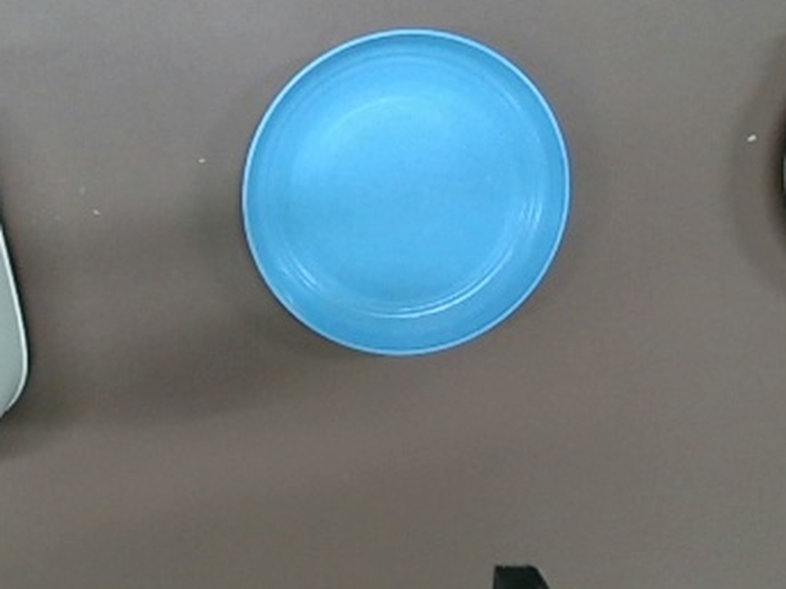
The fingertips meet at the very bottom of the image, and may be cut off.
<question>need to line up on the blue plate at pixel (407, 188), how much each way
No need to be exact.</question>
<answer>8 centimeters right, 7 centimeters up</answer>
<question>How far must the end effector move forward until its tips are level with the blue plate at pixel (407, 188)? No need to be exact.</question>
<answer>approximately 39 centimeters</answer>
